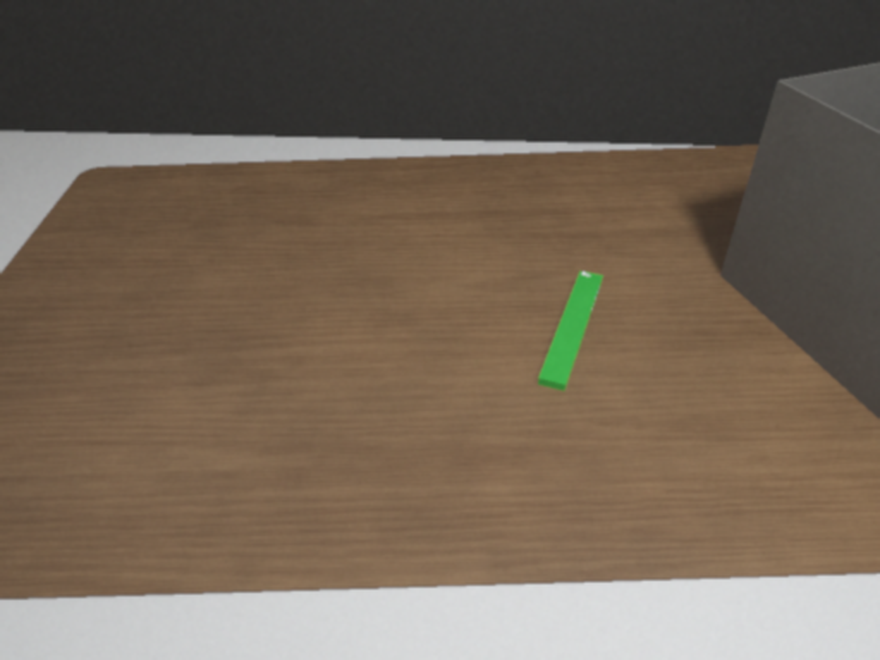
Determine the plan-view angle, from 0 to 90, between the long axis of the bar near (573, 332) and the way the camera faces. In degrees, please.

22

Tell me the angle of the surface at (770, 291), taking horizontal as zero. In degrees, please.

90

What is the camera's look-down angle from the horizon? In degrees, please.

41

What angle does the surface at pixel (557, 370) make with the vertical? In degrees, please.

89

